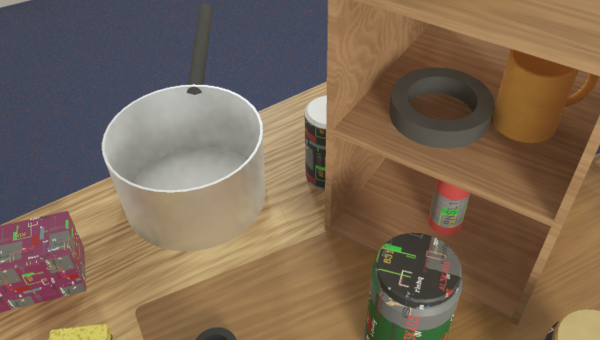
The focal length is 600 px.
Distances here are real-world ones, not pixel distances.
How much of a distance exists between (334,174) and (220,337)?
0.741ft

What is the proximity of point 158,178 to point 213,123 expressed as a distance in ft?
0.361

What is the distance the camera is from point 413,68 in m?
0.730

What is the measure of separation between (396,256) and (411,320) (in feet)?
0.198

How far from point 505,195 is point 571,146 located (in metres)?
0.109

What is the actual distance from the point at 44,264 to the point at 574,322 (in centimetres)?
55.4

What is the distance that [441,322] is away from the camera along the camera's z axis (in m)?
0.569

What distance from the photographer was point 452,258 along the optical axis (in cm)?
57.2

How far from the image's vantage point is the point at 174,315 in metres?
0.701

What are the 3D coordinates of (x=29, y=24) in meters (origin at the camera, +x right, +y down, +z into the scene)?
(-1.202, -0.644, 2.655)

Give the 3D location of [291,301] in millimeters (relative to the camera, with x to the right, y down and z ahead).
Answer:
(-10, 155, 712)

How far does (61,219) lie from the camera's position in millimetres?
712

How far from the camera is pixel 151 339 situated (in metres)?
0.681

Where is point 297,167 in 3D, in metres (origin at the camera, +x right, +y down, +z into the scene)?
(-0.004, -0.003, 0.869)

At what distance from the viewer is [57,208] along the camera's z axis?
82.2cm

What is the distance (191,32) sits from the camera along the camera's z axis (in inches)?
101.85

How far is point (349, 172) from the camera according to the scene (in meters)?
0.755

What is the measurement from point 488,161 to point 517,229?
0.642 feet
